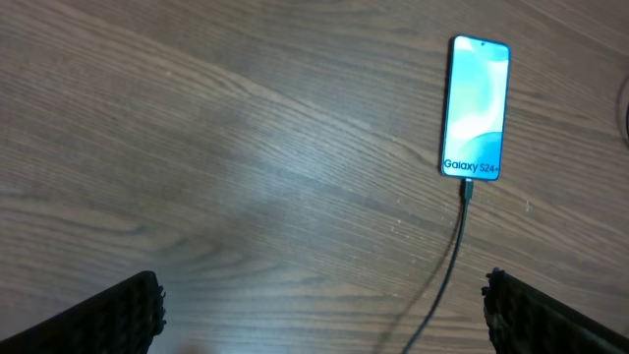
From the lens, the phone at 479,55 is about 0.356 meters away.
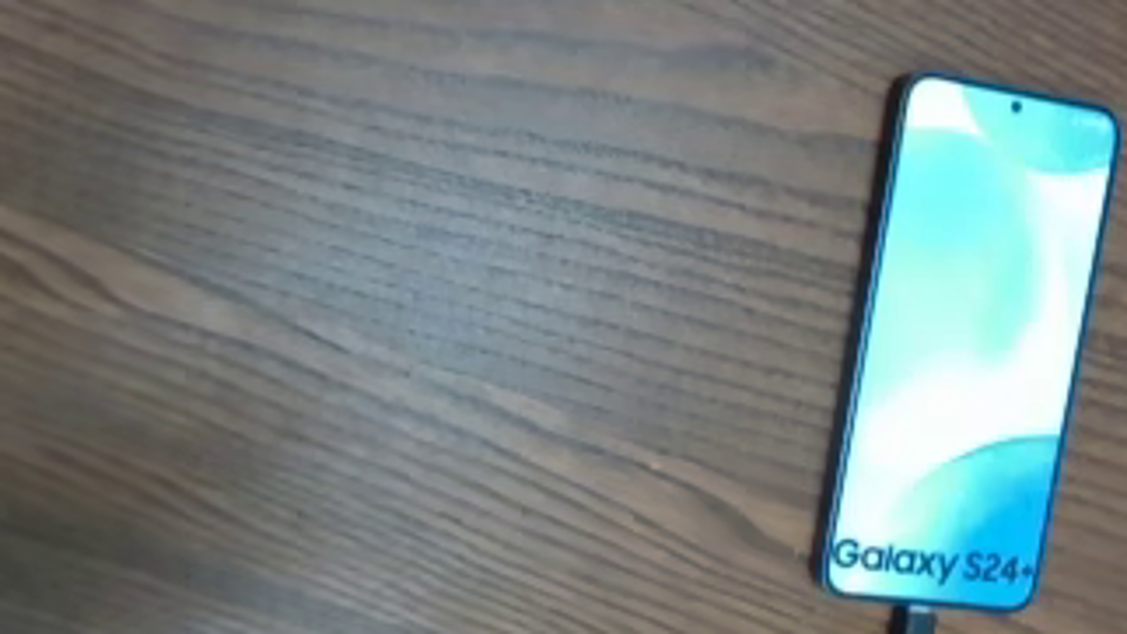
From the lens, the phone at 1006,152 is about 0.337 meters away.
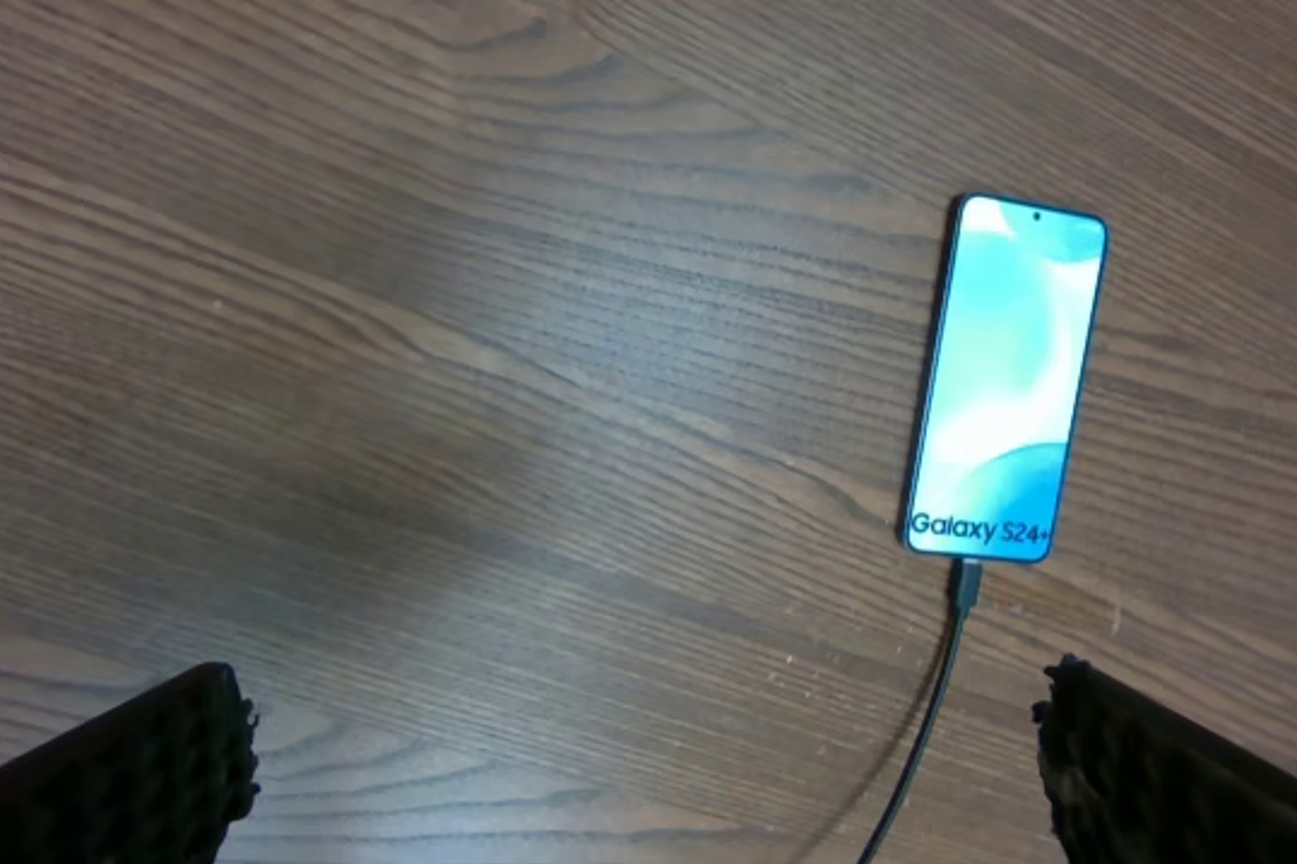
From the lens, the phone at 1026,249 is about 0.337 meters away.
